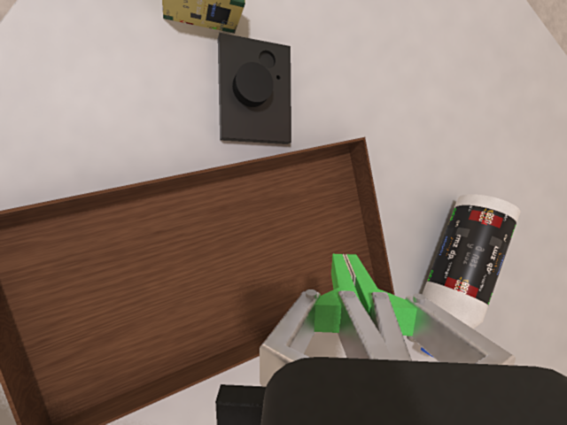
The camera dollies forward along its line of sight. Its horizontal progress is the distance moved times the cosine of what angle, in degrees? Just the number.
69
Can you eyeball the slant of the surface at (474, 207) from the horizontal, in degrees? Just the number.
74
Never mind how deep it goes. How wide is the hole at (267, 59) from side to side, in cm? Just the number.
1.8
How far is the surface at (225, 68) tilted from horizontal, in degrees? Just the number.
1
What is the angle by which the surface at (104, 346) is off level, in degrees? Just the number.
0
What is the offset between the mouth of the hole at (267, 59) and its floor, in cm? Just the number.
0.5
